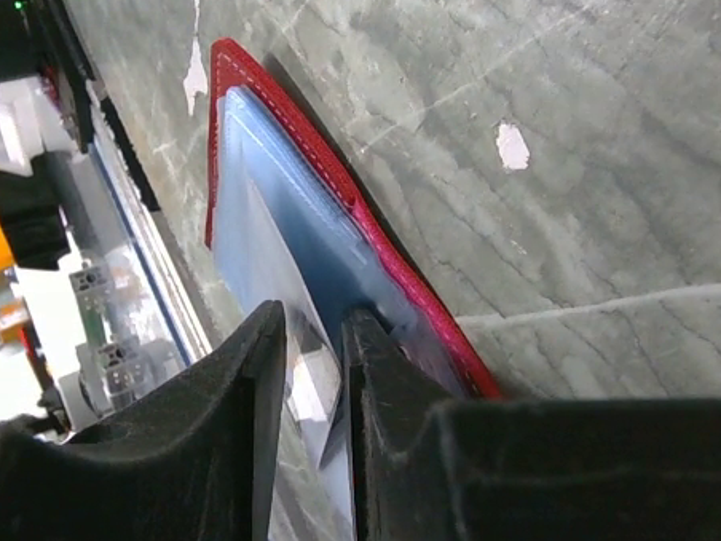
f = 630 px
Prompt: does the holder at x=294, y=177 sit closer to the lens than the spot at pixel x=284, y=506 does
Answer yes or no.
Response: yes

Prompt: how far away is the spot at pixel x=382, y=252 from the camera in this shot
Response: approximately 13.4 cm

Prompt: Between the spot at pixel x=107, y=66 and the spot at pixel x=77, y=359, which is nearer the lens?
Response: the spot at pixel x=107, y=66

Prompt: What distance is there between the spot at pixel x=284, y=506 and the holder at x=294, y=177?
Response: approximately 21.4 cm

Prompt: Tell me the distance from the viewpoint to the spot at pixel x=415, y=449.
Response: approximately 4.3 cm

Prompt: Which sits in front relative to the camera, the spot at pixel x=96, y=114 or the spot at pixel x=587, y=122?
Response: the spot at pixel x=587, y=122

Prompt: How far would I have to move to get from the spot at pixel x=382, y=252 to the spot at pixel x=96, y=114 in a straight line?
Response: approximately 34.3 cm

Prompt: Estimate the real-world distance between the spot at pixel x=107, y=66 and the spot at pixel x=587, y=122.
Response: approximately 31.7 cm

